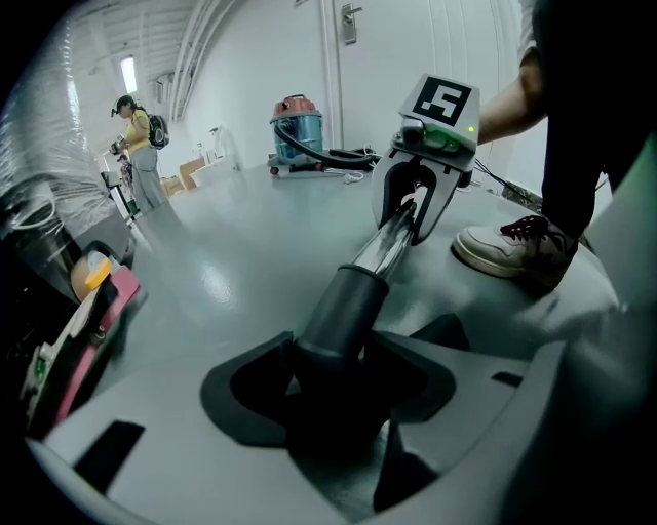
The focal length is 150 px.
For the surface at (x=464, y=194) and the surface at (x=271, y=210), whose distance to the camera is larger?
The surface at (x=464, y=194)
Looking at this photo, what's the depth of the surface at (x=360, y=216)?
359 millimeters
Distance from camera: which is greater, the surface at (x=330, y=159) or the surface at (x=306, y=349)?
The surface at (x=330, y=159)
At what distance from the camera does the surface at (x=293, y=211) appear?
411 millimeters
